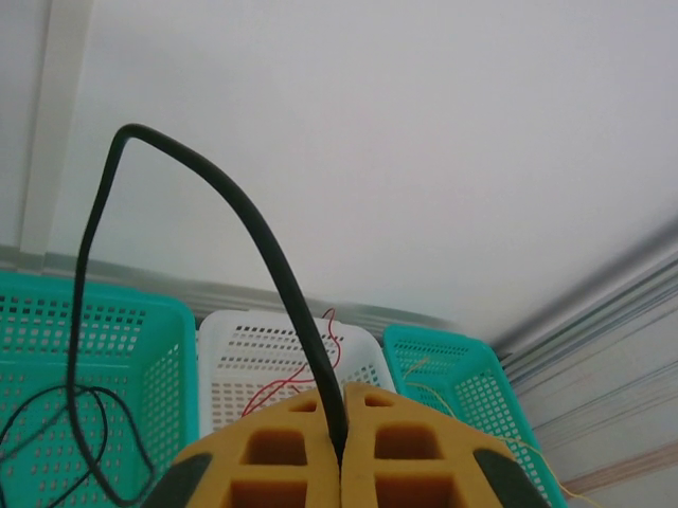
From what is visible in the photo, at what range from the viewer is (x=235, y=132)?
0.418m

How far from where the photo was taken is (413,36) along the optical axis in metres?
0.376

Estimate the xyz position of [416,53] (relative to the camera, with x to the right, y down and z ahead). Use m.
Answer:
(0.078, -0.188, 0.389)

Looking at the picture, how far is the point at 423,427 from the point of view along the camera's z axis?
71 millimetres

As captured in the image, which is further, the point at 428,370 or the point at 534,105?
the point at 428,370

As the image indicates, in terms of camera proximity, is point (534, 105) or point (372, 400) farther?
point (534, 105)

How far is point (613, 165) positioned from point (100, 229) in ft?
2.235

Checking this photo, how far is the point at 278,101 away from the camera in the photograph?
15.77 inches

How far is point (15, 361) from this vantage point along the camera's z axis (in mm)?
431

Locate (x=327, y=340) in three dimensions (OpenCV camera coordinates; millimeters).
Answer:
(-10, 126, 587)

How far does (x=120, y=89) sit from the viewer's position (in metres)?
0.366

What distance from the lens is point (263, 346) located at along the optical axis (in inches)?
21.66

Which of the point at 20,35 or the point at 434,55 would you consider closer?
the point at 20,35

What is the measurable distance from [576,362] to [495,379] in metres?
0.241

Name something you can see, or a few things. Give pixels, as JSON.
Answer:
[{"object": "black cable", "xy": [265, 243]}]

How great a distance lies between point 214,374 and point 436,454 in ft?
1.699

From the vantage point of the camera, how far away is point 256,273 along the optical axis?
1.959 ft

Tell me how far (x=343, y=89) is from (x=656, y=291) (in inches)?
28.27
